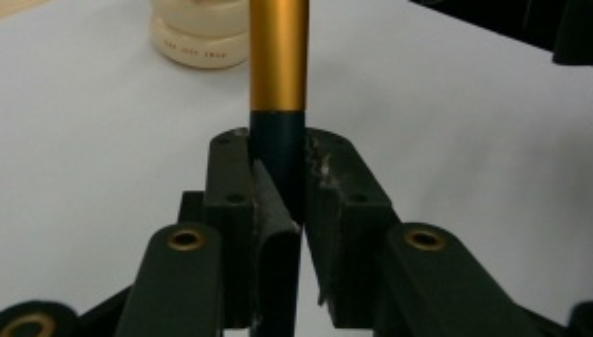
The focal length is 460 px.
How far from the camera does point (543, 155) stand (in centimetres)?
39.4

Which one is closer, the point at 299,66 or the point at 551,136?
the point at 299,66

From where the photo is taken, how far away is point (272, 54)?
86 millimetres

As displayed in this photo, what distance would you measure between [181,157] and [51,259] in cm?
10.7

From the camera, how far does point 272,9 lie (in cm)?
8.5

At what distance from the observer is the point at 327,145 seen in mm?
90

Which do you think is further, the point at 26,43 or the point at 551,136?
the point at 551,136

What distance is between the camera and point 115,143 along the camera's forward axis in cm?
31.5

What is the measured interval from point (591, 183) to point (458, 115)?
108 millimetres

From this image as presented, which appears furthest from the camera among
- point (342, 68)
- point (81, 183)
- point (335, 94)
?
point (342, 68)

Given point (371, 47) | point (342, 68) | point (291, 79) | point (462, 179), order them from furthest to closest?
point (371, 47) → point (342, 68) → point (462, 179) → point (291, 79)

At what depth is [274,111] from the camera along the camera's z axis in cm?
8.8

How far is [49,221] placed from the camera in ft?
0.861

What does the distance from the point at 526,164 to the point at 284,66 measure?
1.140 feet

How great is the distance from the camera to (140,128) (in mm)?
329

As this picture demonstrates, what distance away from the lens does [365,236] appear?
7.3cm

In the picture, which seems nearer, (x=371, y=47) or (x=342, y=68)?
(x=342, y=68)

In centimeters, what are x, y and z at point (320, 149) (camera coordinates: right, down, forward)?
(0.4, -0.4, 8.8)

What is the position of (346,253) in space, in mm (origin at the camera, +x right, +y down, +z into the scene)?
(7, 13, 74)

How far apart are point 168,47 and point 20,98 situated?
12.4 cm

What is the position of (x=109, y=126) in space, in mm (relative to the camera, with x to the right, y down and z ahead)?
(-139, -31, 325)

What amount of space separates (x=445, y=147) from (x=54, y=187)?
0.290 m

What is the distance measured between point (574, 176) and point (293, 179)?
1.189ft
